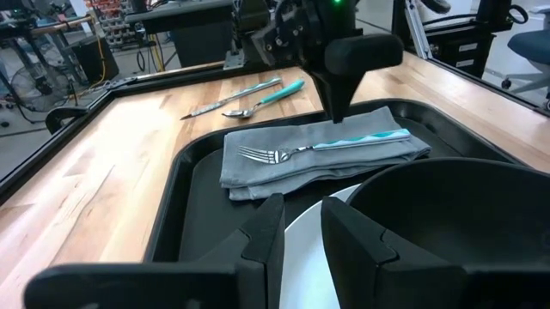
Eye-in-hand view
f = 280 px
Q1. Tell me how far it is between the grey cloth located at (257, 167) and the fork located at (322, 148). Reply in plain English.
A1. Straight line: 83 millimetres.

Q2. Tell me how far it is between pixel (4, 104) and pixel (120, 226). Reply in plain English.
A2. Straight line: 4441 millimetres.

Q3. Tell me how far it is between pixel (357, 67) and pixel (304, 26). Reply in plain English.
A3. Straight line: 69 millimetres.

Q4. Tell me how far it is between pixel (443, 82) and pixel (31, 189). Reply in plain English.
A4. Straight line: 691 millimetres.

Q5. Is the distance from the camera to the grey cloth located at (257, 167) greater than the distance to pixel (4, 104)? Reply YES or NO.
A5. NO.

